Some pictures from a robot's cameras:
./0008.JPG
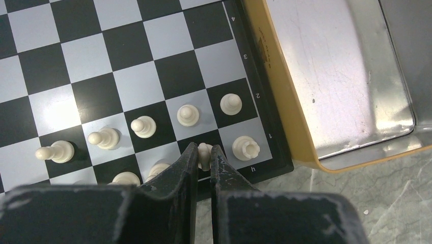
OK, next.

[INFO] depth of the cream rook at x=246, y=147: 15.6 cm
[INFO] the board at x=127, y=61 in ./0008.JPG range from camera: 16.5 cm
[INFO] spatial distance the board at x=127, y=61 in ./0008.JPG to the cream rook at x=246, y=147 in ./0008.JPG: 10.9 cm
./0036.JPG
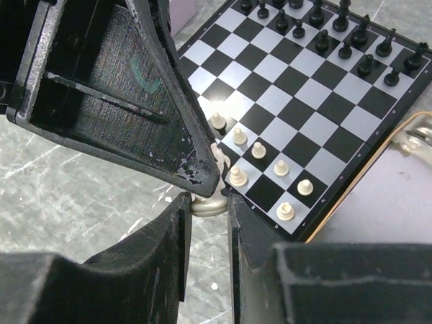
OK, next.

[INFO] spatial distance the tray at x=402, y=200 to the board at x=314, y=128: 11.7 cm
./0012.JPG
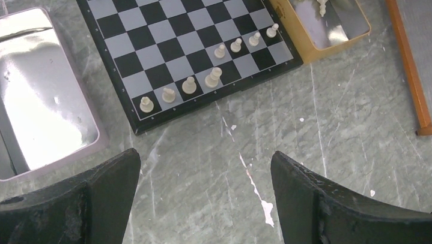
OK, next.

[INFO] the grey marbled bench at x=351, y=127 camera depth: 42.5 cm
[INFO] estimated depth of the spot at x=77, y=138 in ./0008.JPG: 15.9 cm
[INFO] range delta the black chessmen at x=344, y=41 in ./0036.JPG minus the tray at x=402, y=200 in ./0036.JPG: 6.0 cm
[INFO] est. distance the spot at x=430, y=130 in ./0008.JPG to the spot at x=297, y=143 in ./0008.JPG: 12.9 cm
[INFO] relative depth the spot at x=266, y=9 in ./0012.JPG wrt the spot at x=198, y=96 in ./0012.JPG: 5.7 cm
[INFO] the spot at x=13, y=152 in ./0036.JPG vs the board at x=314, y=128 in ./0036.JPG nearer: The board at x=314, y=128 in ./0036.JPG
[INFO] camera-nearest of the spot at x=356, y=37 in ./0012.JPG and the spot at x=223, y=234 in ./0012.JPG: The spot at x=223, y=234 in ./0012.JPG
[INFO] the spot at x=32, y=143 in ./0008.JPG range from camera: 15.7 cm
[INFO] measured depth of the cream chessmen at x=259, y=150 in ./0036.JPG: 34.2 cm
